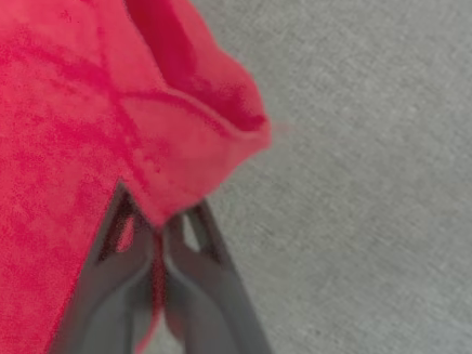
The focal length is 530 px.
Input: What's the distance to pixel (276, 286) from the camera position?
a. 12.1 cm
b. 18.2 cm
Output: b
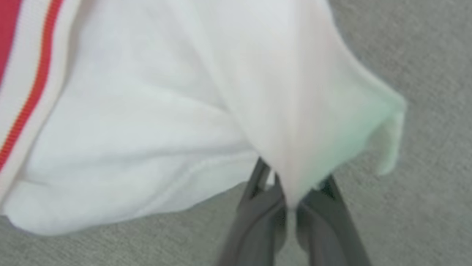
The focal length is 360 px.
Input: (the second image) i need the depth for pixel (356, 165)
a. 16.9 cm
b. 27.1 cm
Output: a
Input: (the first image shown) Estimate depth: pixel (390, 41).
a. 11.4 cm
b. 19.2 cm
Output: b
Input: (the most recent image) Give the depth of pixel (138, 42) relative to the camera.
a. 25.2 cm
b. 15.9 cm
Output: b
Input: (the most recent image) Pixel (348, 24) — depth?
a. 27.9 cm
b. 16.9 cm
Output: b
